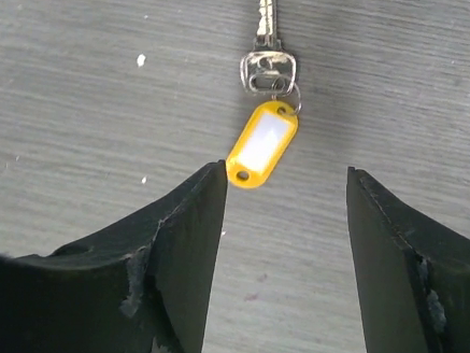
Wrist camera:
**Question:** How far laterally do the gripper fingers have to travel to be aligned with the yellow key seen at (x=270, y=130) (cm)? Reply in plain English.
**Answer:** Centering the tool tip on the yellow key seen at (x=270, y=130) calls for a sideways translation of 0.7 centimetres left.

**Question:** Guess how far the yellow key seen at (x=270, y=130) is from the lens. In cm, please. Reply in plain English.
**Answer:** The depth of the yellow key seen at (x=270, y=130) is 19.5 centimetres.

